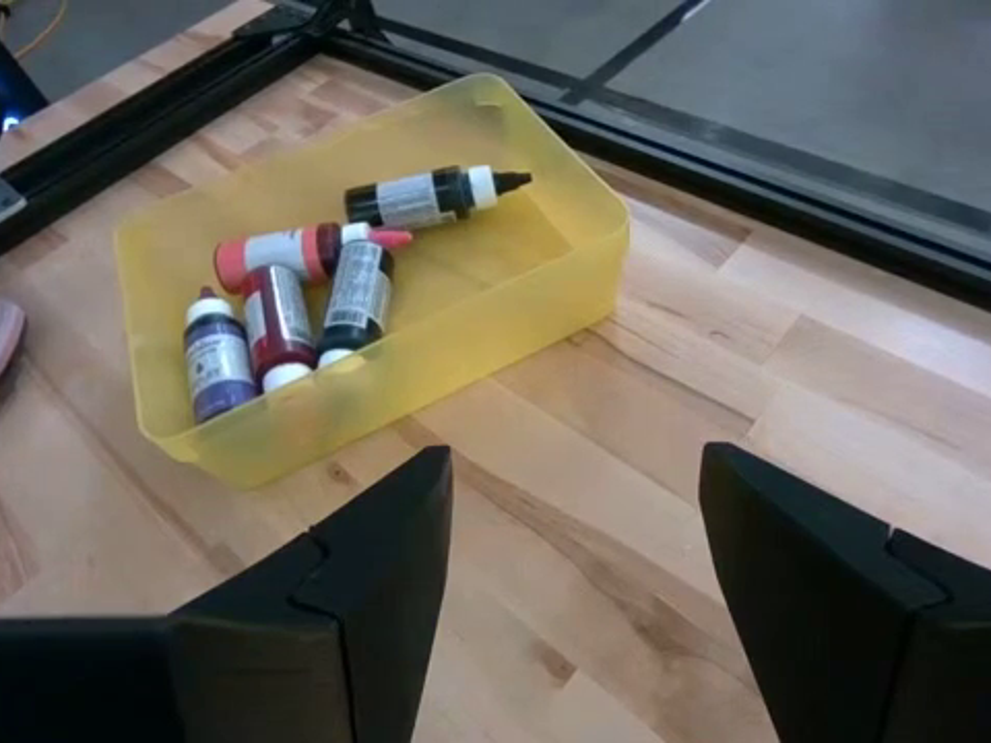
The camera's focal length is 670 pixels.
**Question:** Does the ray from the fingers go within 1.4 centimetres of the yellow bin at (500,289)?
**Answer:** Nope.

**Question:** Project the fingertip-to-yellow bin vector onto the approach axis: how long is it?
**Answer:** 21.8 centimetres.

